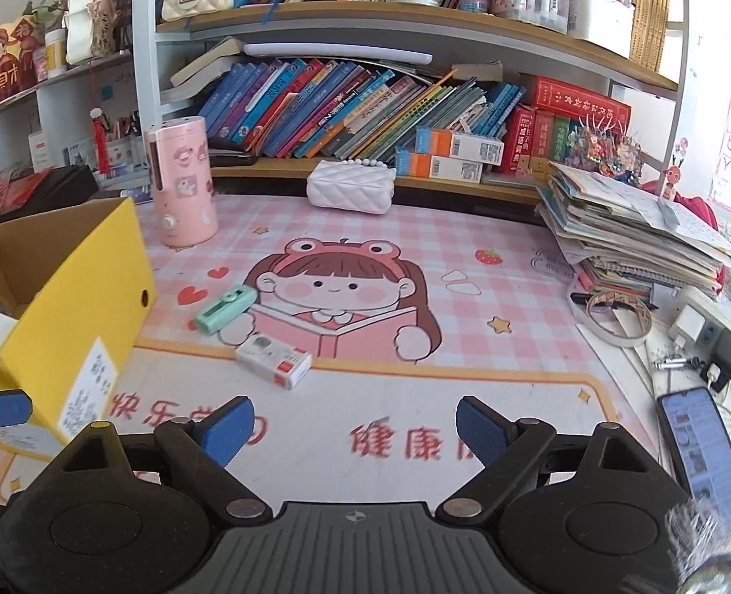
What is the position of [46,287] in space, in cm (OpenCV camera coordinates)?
(-20.5, -0.9, 17.1)

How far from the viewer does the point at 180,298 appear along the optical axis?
1.177 ft

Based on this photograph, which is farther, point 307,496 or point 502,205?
point 502,205

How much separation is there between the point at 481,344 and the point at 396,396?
10.4 centimetres

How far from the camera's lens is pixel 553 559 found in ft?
0.131

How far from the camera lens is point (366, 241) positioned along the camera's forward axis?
1.571ft

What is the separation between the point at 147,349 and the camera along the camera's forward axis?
295 mm

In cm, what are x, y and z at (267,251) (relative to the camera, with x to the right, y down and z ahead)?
(-12.1, -5.6, 44.2)

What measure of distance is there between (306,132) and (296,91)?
8.1 centimetres

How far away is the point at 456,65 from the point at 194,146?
0.477m

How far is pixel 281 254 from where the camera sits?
439 millimetres

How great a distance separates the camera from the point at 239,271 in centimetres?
40.4

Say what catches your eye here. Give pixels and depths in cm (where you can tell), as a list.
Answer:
- mint green correction-tape case [226,309]: 32.7 cm
- pink cartoon desk mat [490,302]: 38.4 cm
- white quilted purse [349,186]: 51.0 cm
- charger [723,352]
- pink cylinder [182,183]: 40.0 cm
- phone [705,455]

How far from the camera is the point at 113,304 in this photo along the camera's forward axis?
263 mm

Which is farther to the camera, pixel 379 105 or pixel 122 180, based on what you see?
pixel 122 180

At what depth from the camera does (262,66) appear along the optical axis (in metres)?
0.550

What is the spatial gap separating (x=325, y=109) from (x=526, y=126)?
0.358 meters

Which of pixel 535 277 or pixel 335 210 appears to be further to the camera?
pixel 335 210
